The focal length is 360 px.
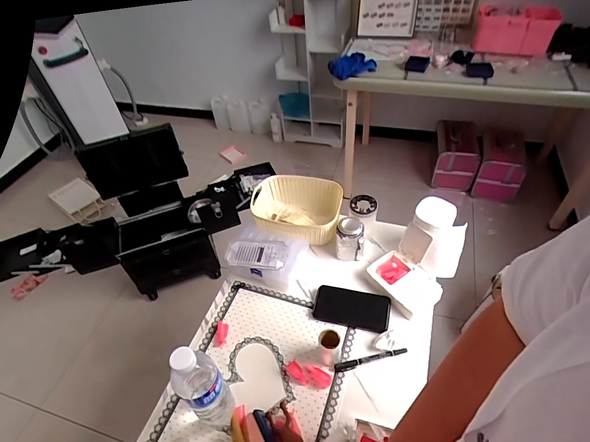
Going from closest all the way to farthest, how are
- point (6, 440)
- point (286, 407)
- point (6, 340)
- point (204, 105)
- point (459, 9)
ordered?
point (286, 407) < point (6, 440) < point (6, 340) < point (459, 9) < point (204, 105)

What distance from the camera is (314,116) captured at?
2196 millimetres

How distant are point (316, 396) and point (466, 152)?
165.4cm

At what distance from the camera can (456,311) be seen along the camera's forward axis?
4.732 ft

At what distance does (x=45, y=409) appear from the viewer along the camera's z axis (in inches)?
53.28

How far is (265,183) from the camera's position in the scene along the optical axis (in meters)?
0.89

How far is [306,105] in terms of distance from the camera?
7.185 ft

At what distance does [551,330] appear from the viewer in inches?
9.81

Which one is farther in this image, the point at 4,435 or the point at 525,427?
the point at 4,435

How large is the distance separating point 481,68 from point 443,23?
1.693 ft

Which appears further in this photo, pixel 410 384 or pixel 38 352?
pixel 38 352

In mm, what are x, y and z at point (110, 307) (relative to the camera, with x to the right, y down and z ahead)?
(-802, 376, 1552)

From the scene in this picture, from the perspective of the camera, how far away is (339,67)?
56.03 inches

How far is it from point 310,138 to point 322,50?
589 millimetres

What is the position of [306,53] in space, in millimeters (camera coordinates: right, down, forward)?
(64, -928, 1985)

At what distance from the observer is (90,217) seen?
201.2cm

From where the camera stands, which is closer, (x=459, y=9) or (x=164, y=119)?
(x=459, y=9)

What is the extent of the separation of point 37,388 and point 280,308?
1246 mm

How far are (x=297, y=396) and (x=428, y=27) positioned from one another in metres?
1.69

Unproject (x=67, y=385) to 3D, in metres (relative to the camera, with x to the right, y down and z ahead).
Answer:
(-0.899, 0.651, 1.414)

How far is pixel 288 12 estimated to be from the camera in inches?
77.06

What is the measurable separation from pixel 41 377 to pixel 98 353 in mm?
203

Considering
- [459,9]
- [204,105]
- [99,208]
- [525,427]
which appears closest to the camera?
[525,427]
